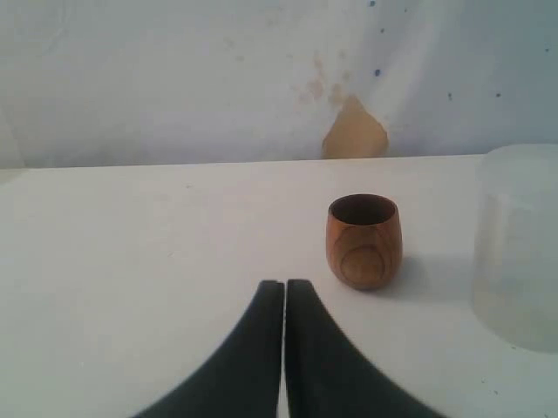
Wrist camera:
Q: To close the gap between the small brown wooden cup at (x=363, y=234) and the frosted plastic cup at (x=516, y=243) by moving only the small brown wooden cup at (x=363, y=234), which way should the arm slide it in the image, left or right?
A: Right.
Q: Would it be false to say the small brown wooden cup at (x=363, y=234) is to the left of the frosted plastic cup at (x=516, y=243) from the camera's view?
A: No.
